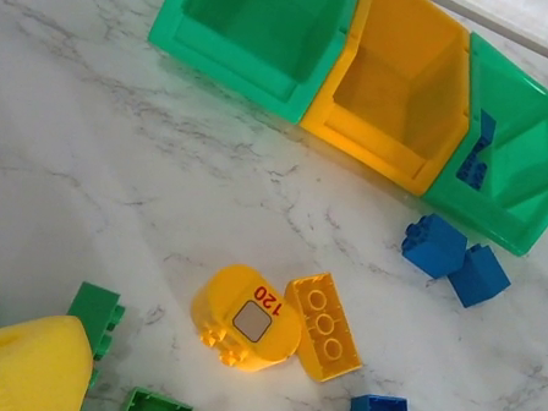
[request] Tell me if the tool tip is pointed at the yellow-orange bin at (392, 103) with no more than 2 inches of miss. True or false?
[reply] False
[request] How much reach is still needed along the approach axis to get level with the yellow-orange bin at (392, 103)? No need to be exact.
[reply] 39 centimetres
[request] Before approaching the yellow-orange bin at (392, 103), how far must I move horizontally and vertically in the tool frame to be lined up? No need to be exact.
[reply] Right: 6 centimetres; down: 8 centimetres
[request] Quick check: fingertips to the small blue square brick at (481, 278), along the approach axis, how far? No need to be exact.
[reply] 24 centimetres
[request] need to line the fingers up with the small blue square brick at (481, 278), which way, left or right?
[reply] Right
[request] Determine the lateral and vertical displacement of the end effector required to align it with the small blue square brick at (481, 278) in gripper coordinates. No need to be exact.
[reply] Right: 12 centimetres; down: 18 centimetres
